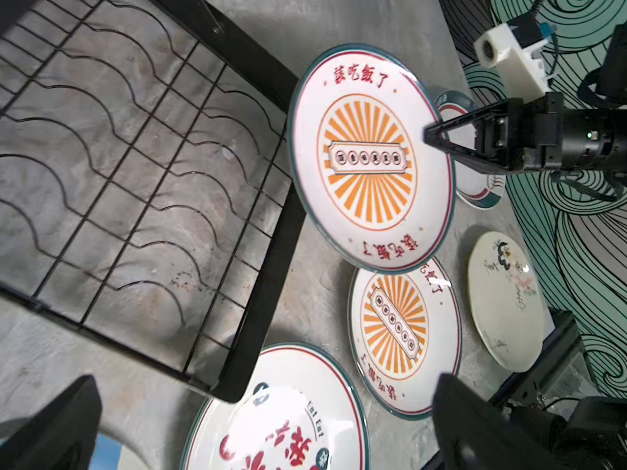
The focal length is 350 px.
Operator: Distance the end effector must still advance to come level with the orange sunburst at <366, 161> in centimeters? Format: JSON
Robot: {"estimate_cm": 23.0}
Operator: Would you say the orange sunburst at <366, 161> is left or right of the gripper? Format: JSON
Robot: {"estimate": "right"}
